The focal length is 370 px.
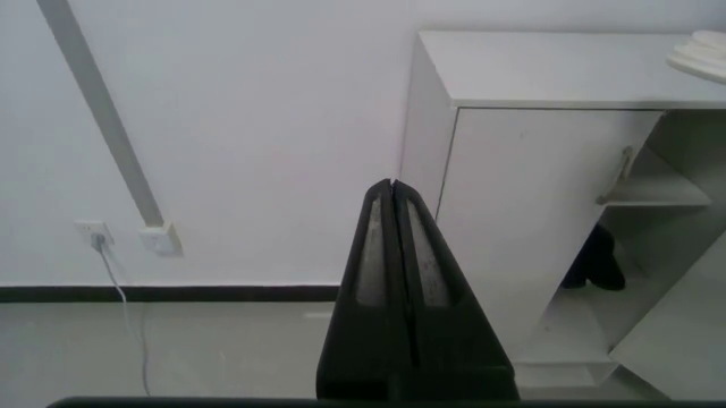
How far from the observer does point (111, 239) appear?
97.8 cm

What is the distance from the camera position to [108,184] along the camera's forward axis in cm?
85.8

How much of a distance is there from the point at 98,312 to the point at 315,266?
2.282 feet

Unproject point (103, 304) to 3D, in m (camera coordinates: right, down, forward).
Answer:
(-0.804, 0.303, 1.145)

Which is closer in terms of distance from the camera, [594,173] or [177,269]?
[594,173]

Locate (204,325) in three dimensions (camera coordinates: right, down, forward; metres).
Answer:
(-0.468, 0.354, 1.100)

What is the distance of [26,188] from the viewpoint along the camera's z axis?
34.02 inches

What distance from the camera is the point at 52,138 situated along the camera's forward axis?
30.64 inches

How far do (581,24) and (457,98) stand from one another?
0.425 m

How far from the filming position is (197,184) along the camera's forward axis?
86.2cm

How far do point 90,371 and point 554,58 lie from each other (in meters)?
1.311

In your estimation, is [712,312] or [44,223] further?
[44,223]

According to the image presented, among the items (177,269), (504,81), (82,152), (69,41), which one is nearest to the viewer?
(504,81)

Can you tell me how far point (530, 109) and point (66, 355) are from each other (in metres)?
1.307

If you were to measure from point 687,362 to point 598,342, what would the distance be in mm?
186

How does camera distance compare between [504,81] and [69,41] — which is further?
[69,41]

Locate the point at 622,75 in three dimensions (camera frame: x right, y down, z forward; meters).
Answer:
(0.353, -0.179, 0.496)

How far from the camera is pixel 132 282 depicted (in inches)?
43.19

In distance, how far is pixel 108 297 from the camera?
3.719ft

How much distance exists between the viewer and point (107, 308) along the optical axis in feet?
3.714

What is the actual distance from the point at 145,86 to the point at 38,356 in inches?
34.57

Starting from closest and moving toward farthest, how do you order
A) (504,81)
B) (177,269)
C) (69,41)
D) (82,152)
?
(504,81), (69,41), (82,152), (177,269)

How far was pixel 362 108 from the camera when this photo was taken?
743 millimetres
